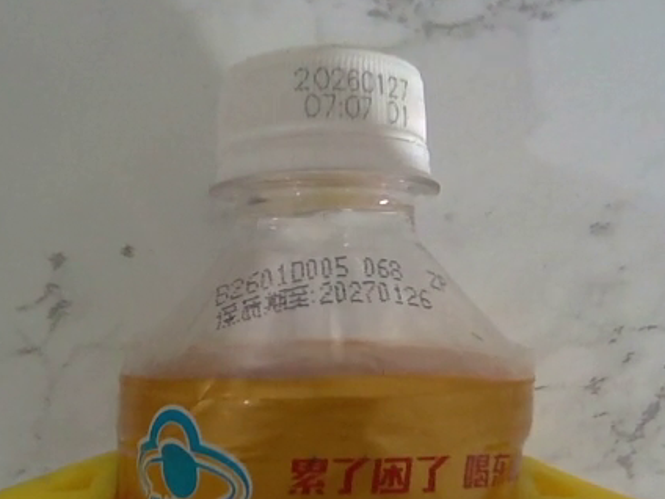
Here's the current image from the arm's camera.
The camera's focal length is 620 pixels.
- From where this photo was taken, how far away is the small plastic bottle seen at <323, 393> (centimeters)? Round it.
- 7cm
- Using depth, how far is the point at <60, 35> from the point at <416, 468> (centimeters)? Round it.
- 12cm
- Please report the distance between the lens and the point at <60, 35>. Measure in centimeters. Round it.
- 13cm
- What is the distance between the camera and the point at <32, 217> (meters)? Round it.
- 0.13m
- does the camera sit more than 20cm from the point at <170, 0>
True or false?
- false
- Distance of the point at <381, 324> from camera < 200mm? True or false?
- true
